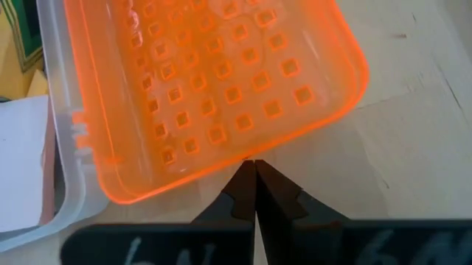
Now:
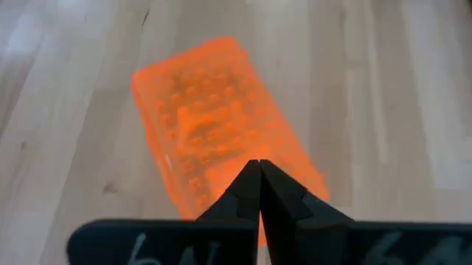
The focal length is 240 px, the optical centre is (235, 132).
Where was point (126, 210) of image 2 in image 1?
out of view
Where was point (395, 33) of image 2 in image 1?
out of view
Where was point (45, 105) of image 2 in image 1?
out of view
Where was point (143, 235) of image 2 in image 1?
on the gripper
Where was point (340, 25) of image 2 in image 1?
out of view
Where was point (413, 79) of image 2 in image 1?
out of view
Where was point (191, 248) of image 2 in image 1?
on the gripper
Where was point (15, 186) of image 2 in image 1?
out of view
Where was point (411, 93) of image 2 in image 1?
out of view
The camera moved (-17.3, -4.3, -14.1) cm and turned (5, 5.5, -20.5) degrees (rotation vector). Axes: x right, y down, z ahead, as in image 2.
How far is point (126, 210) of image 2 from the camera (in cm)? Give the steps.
Match in image 1: out of view, so can't triangulate
Depth ≈ 26.8 cm
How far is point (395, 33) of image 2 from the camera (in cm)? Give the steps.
Match in image 1: out of view, so can't triangulate
Depth ≈ 35.0 cm
